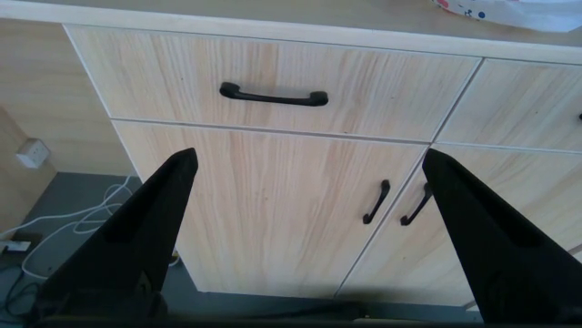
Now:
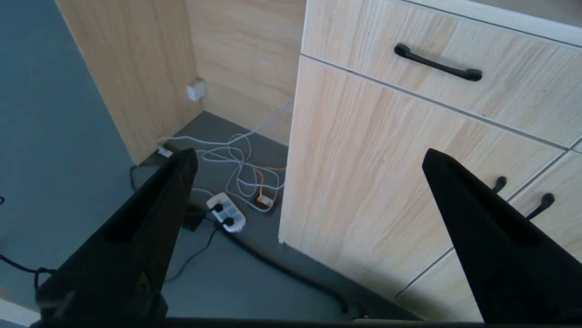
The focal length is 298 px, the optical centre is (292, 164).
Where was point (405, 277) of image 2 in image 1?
[336, 280]
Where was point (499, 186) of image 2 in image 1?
[386, 189]
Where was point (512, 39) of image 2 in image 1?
[343, 54]
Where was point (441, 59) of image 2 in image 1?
[278, 89]
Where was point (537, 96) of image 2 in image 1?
[388, 103]
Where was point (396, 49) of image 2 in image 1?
[222, 91]
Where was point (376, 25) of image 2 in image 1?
[185, 68]
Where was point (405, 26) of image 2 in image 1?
[220, 63]
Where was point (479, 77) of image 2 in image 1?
[325, 101]
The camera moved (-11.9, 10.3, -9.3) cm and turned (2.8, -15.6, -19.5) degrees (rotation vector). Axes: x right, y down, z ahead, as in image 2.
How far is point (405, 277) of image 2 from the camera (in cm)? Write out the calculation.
In image 1: (336, 280)
Lens distortion: small
Corrected for the turn = (336, 280) rotated by (-2.8, 15.6, 19.5) degrees = (376, 328)
Disparity in y = 328 - 277 = 51 px
Pixels from centre = 328 - 164 = 164 px
Depth = (focal length · move down - pixels from centre · move ahead) / disparity = (298 · 10.3 - 164 · (-9.3)) / 51 = (3069.4 - (-1525.2)) / 51 = 4594.6 / 51 = 90.1 cm
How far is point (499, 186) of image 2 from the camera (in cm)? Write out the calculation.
In image 1: (386, 189)
Lens distortion: small
Corrected for the turn = (386, 189) rotated by (-2.8, 15.6, 19.5) degrees = (466, 257)
Disparity in y = 257 - 186 = 71 px
Pixels from centre = 257 - 164 = 93 px
Depth = (focal length · move down - pixels from centre · move ahead) / disparity = (298 · 10.3 - 93 · (-9.3)) / 71 = (3069.4 - (-864.9)) / 71 = 3934.3 / 71 = 55.4 cm
